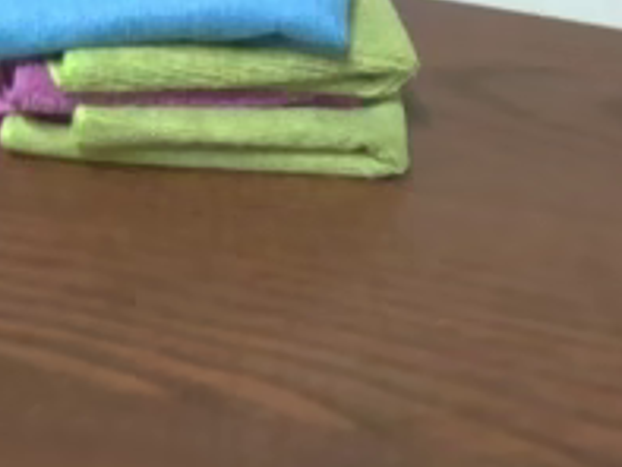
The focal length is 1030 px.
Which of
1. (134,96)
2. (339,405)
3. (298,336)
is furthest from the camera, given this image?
(134,96)

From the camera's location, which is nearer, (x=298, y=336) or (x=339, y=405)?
(x=339, y=405)

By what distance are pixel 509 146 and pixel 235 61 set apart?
5.51 inches

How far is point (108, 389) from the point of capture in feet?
1.111

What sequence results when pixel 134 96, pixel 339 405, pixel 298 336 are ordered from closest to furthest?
pixel 339 405
pixel 298 336
pixel 134 96

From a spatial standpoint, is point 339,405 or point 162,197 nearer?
point 339,405

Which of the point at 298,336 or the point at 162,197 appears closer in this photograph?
the point at 298,336

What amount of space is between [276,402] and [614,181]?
0.208m

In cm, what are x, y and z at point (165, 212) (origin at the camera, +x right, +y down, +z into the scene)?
(-5.6, -0.8, 42.1)

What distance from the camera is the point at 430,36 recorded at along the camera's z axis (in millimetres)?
572

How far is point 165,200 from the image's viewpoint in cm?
42.8

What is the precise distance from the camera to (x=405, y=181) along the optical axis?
0.448m

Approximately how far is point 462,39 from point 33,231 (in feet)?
0.894

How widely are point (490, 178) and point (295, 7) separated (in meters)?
0.116

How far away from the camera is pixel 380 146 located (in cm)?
43.7

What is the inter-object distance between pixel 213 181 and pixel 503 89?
17.1 cm

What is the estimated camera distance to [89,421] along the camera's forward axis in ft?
1.077

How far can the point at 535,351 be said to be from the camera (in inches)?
14.23

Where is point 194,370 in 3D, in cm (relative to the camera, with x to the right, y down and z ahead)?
(-3.8, 4.6, 34.8)

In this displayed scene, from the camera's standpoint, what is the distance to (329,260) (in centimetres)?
40.1

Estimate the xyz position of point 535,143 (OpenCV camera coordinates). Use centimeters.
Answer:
(10.8, -4.3, 48.3)

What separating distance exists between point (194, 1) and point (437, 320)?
154 millimetres

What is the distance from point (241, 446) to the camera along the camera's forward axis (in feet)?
1.053
